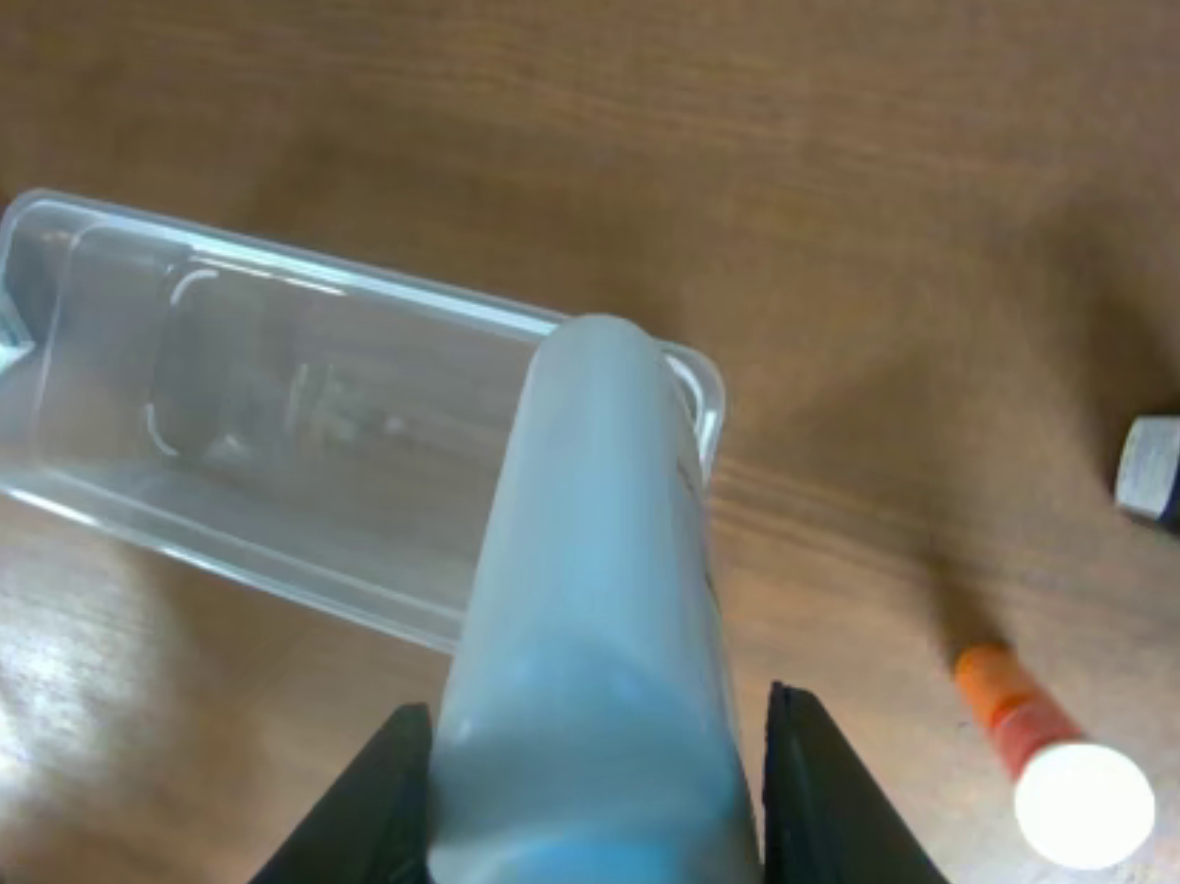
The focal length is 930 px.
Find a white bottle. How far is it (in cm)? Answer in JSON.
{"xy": [592, 808], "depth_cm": 7.7}
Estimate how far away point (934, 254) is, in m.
0.398
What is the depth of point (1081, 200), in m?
0.383
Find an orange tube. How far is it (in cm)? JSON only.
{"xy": [1022, 717], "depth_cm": 30.6}
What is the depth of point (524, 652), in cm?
9.2
